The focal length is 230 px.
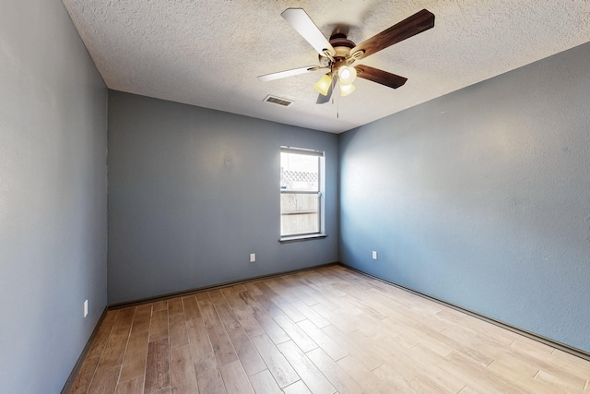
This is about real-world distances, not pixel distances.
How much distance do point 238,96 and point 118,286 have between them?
256cm

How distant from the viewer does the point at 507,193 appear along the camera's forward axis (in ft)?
7.23

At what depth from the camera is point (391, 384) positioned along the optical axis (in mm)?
1525

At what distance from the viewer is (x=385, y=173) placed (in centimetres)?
338

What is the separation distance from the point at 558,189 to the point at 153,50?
359 centimetres

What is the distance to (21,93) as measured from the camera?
40.3 inches

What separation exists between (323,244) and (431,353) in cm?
235

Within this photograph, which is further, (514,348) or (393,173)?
(393,173)

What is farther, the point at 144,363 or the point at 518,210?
the point at 518,210

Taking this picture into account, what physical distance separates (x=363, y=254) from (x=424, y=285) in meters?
1.00

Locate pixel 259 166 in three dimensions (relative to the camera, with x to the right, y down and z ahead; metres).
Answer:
(-0.54, -0.46, 3.42)

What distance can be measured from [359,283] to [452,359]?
1551mm

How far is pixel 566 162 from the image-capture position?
189 centimetres

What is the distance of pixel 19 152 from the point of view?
1.02 m

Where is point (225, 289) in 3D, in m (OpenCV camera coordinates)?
(-0.94, 1.25, 3.06)

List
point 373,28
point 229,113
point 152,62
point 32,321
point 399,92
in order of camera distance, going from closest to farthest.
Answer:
point 32,321 → point 373,28 → point 152,62 → point 399,92 → point 229,113

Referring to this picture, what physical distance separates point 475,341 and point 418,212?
1443 mm

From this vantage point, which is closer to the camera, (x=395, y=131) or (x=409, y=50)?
(x=409, y=50)

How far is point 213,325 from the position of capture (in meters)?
2.21

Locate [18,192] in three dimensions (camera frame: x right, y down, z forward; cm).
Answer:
(-123, -2, 101)

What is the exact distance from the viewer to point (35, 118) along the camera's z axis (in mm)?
1135

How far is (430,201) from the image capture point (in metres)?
2.82

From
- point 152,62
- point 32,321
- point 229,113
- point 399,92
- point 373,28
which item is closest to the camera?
point 32,321
